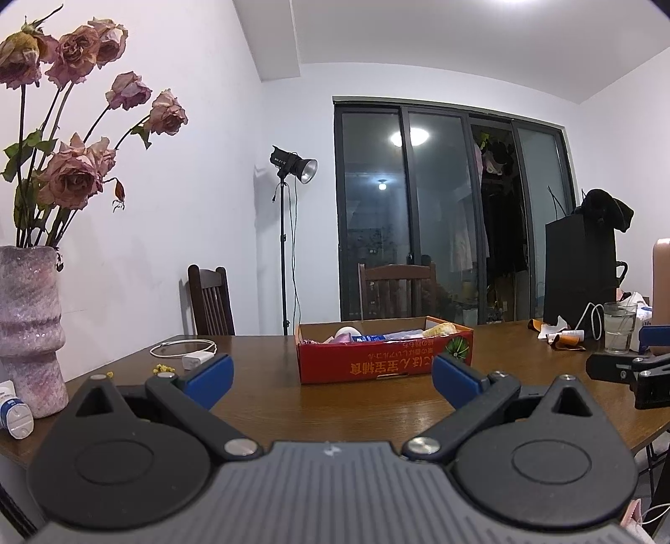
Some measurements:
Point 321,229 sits 225 centimeters from the camera.
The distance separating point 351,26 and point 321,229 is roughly 163 centimeters.
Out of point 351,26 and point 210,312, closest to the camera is point 210,312.
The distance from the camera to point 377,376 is 53 centimeters.
